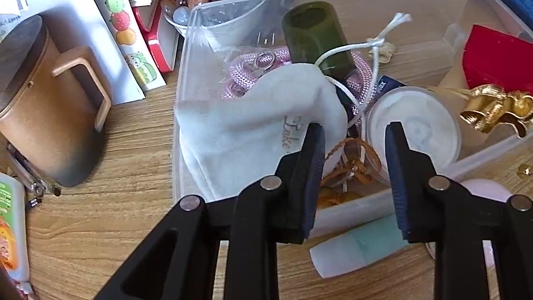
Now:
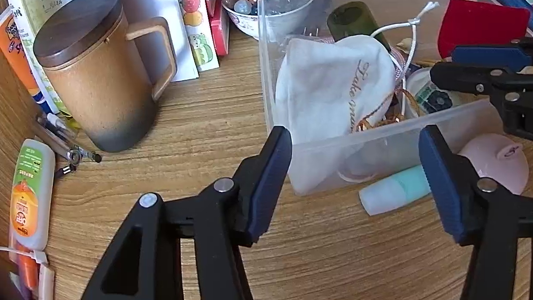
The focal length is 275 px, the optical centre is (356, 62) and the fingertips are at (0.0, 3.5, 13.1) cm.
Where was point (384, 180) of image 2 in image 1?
[340, 237]
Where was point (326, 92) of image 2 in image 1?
[249, 149]
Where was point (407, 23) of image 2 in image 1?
[366, 44]
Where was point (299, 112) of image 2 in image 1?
[218, 172]
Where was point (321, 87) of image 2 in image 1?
[240, 145]
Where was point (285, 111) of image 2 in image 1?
[199, 174]
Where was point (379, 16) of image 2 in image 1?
[349, 15]
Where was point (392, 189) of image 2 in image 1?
[348, 250]
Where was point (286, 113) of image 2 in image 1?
[202, 175]
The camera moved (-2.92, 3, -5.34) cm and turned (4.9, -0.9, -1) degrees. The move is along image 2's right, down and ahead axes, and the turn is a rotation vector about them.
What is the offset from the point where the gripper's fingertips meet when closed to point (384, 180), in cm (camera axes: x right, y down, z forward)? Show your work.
Same point in image 1: (340, 237)
Lens distortion: too large to triangulate
Depth ≈ 18.0 cm
Right of the camera ≈ 1.9 cm
Down from the camera ≈ 8.3 cm
Offset = (right, down, depth) − fingertips = (1.9, 8.3, 18.0) − (0.0, 3.5, 13.1) = (1.9, 4.8, 4.9) cm
Between the fingers? no
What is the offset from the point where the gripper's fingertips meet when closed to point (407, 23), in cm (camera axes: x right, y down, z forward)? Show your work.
Same point in image 1: (366, 44)
Lens distortion: small
Corrected for the turn = (366, 44) rotated by (-4.9, 0.9, 1) degrees = (370, 68)
Shift in y = 68 − 23 = 45 px
Pixels from centre = 68 − 62 = 6 px
Depth = (focal length × move down − pixels from centre × move ahead) / shift = (275 × 3 − 6 × (-5.34)) / 45 = (825 − (-32.04)) / 45 = 857.04 / 45 = 19.0 cm
Right of the camera = (x − centre x) × depth / focal length = (407 − 356) × 19.0 / 275 = 3.5 cm
Down from the camera = (y − centre y) × depth / focal length = (23 − 62) × 19.0 / 275 = -2.7 cm
Offset = (right, down, depth) − fingertips = (3.5, -2.7, 19.0) − (0.0, 3.5, 13.1) = (3.5, -6.2, 5.9) cm
Between the fingers? no
